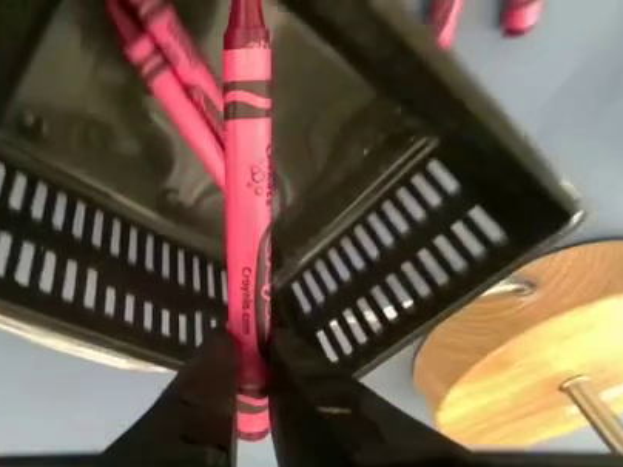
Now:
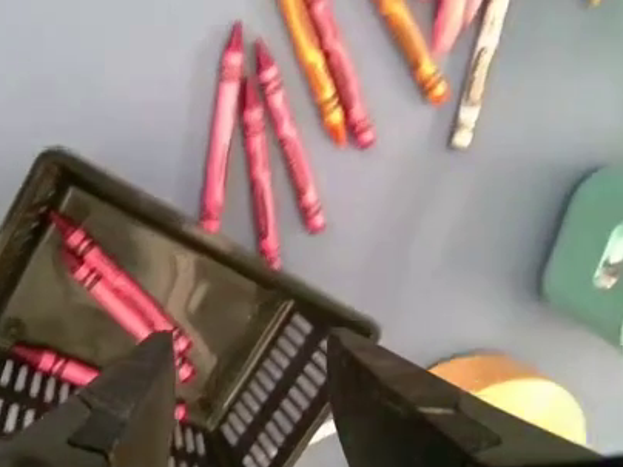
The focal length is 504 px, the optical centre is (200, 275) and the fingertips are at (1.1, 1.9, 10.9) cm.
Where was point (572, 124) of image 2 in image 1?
out of view
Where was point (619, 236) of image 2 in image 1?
out of view
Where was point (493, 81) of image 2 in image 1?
out of view
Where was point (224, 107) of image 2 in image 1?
out of view
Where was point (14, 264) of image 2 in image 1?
[33, 16]
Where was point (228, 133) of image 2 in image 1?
out of view
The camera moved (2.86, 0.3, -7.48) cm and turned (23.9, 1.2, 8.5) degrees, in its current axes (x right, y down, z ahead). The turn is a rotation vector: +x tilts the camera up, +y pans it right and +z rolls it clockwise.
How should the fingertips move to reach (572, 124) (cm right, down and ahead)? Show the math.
In image 1: out of view, so can't triangulate
Depth ≈ 26.8 cm
Right of the camera ≈ 20.1 cm
Down from the camera ≈ -8.2 cm
From the fingertips = (right, down, depth) - fingertips = (20.1, -8.2, 26.8) - (1.1, 1.9, 10.9) = (19.0, -10.1, 15.9) cm
Between the fingers? no
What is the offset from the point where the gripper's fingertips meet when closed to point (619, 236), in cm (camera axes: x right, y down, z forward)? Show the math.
In image 1: out of view, so can't triangulate
Depth ≈ 24.7 cm
Right of the camera ≈ 20.8 cm
Down from the camera ≈ -1.9 cm
From the fingertips = (right, down, depth) - fingertips = (20.8, -1.9, 24.7) - (1.1, 1.9, 10.9) = (19.7, -3.8, 13.8) cm
Between the fingers? no
